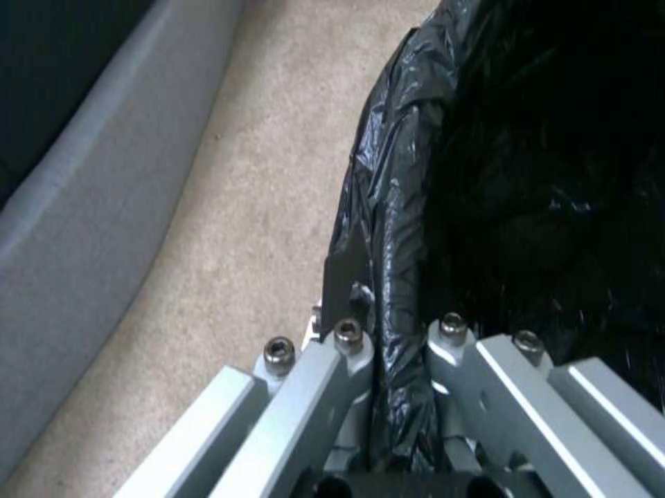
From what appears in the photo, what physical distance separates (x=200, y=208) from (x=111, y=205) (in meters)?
0.145

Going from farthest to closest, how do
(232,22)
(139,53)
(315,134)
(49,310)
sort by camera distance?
(232,22)
(315,134)
(139,53)
(49,310)

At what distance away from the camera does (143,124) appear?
498 millimetres

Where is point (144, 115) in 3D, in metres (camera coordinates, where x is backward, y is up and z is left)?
(-0.496, 0.157, 0.280)

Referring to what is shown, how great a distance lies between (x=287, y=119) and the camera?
64.2 centimetres

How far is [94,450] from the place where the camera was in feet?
1.421

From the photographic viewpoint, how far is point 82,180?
410 millimetres

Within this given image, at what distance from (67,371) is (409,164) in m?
0.533

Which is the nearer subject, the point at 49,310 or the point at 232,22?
the point at 49,310

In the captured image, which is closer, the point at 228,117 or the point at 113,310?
the point at 113,310

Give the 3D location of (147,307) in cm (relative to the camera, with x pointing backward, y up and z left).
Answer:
(-51.0, -6.0, 28.2)

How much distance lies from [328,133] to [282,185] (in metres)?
0.114

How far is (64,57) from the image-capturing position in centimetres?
40.6

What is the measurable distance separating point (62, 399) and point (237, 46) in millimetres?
633

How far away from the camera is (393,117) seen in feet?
0.415

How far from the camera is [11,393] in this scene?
15.61 inches

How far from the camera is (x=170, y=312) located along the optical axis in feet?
1.636

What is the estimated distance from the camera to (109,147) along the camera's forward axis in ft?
1.448

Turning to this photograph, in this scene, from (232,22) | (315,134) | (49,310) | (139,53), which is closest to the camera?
(49,310)

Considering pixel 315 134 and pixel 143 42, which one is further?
pixel 315 134

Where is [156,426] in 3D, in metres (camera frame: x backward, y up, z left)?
(-0.427, -0.165, 0.225)

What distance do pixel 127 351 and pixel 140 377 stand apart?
4.5cm

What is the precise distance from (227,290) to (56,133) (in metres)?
0.255
